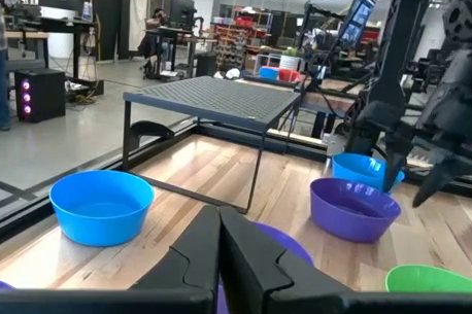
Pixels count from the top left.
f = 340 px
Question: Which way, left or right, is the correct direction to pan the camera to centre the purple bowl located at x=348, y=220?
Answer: Right.

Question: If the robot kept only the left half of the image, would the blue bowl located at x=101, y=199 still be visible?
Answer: Yes.

